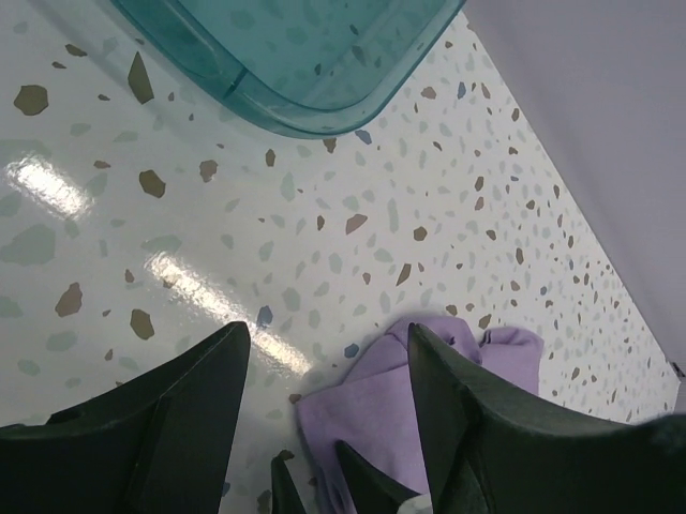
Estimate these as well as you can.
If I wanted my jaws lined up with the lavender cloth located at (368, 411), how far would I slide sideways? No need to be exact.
Right: 23 millimetres.
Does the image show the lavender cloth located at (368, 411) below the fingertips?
Yes.
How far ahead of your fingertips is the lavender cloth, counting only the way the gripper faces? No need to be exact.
Around 47 millimetres.
